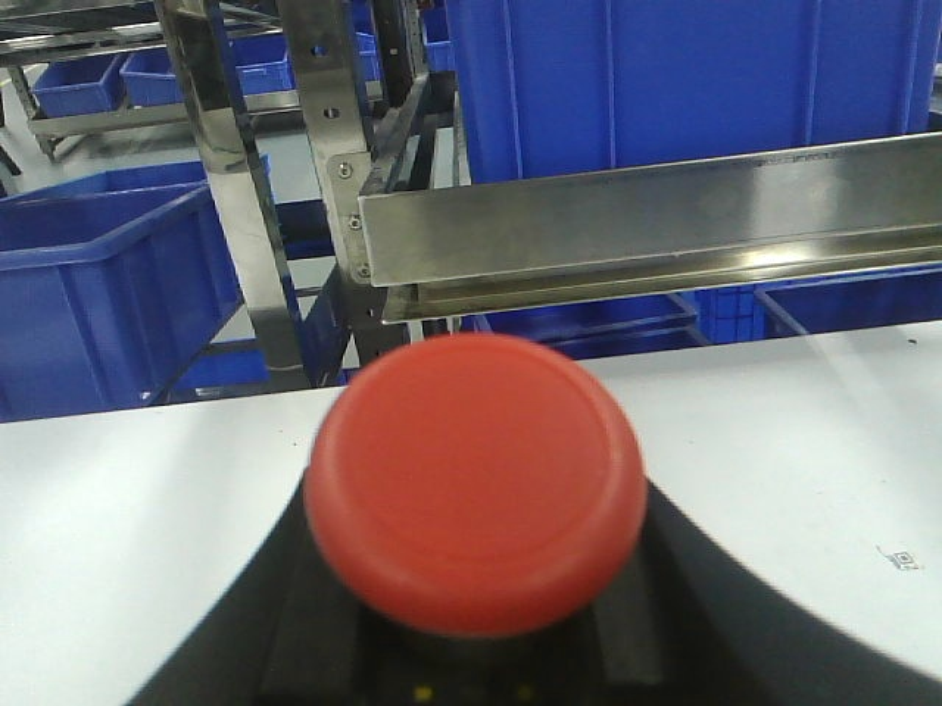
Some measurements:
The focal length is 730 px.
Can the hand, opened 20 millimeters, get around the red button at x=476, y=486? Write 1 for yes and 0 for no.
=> 0
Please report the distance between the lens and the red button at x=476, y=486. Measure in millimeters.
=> 82 millimeters
